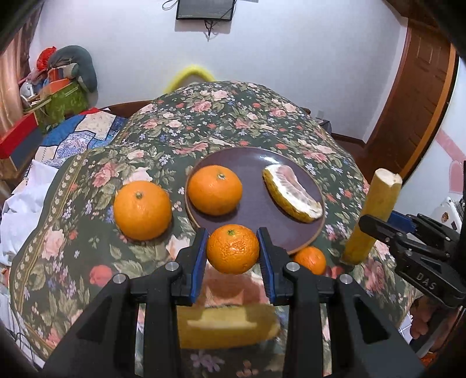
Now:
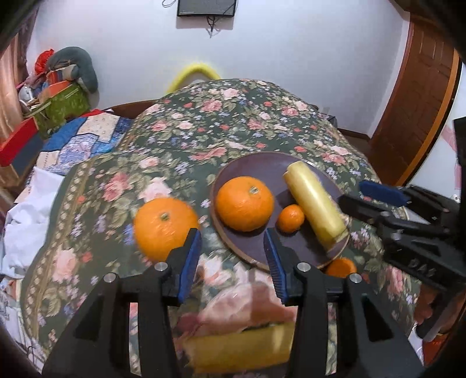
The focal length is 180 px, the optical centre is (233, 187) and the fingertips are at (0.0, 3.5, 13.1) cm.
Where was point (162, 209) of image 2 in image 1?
[138, 189]
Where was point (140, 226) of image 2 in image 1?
[119, 205]
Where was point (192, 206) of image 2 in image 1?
[169, 193]
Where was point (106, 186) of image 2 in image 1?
[96, 175]
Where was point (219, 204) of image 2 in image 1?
[190, 190]
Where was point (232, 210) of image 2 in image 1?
[201, 194]
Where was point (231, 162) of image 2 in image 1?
[209, 156]
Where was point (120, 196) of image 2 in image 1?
[107, 182]
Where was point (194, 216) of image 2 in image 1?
[168, 199]
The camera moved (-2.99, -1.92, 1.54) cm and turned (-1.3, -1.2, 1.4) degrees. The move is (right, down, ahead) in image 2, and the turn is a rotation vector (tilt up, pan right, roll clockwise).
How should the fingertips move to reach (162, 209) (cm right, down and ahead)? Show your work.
In image 1: (138, 189)
Lens distortion: large, but it mostly cancels out here
With the camera's turn undone = (138, 189) rotated by (1.3, 1.2, -1.4) degrees = (143, 187)
Shift in y = 187 - 209 = -22 px
Pixels from centre = 187 - 187 = 0 px
Depth = (focal length * move down - pixels from centre * move ahead) / shift = (180 * (-1.92) - 0 * 1.54) / (-22) = (-345.6 - 0) / (-22) = -345.6 / (-22) = 15.7 cm
Right of the camera ~ -6.6 cm
Down from the camera ~ 2.1 cm
Offset = (right, down, depth) - fingertips = (-6.6, 2.1, 15.7) - (0.0, 3.5, 13.1) = (-6.6, -1.4, 2.6) cm
If I closed now, would that point be between the fingertips? no
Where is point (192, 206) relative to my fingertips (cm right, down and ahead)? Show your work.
In image 1: (169, 193)
Lens distortion: too large to triangulate
Depth by eye ~ 21.6 cm
Right of the camera = (x - centre x) * depth / focal length = (192 - 233) * 21.6 / 180 = -4.9 cm
Down from the camera = (y - centre y) * depth / focal length = (206 - 187) * 21.6 / 180 = 2.3 cm
Offset = (right, down, depth) - fingertips = (-4.9, 2.3, 21.6) - (0.0, 3.5, 13.1) = (-4.9, -1.2, 8.5) cm
If I closed now, would that point be between the fingertips? no
